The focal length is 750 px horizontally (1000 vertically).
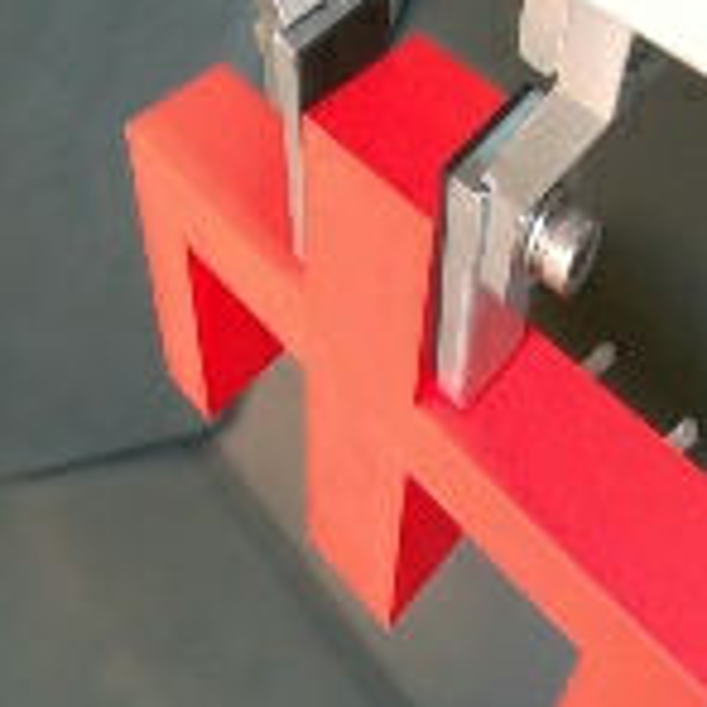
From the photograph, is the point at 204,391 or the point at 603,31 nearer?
the point at 603,31

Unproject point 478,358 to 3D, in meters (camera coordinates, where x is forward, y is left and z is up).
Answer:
(0.131, -0.022, -0.001)

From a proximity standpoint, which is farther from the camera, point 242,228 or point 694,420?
point 694,420

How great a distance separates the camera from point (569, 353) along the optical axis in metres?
0.404

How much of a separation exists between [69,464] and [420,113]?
0.459 meters

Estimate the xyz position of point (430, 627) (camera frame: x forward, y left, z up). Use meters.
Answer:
(0.447, -0.047, -0.125)

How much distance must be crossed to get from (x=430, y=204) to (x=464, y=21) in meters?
0.355

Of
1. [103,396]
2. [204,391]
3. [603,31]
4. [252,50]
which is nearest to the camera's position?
[603,31]

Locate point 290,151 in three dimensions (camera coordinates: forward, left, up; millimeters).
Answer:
(144, 12, 28)

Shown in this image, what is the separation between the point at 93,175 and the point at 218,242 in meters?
0.328

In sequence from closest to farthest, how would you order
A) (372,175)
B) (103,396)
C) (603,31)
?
1. (603,31)
2. (372,175)
3. (103,396)

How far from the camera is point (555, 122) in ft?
0.360

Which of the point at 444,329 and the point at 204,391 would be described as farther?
the point at 204,391

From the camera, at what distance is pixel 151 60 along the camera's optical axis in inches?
17.87

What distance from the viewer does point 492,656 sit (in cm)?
42.6

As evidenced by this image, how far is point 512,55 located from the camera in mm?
432

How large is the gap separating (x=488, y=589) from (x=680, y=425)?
129mm

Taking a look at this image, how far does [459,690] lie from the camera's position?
0.436 metres

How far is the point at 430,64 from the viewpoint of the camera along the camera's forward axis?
0.140 metres

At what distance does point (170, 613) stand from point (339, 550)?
0.327m

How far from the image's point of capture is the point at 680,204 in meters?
0.384

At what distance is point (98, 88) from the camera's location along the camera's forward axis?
17.82 inches

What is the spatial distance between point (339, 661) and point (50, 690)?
18.0 centimetres
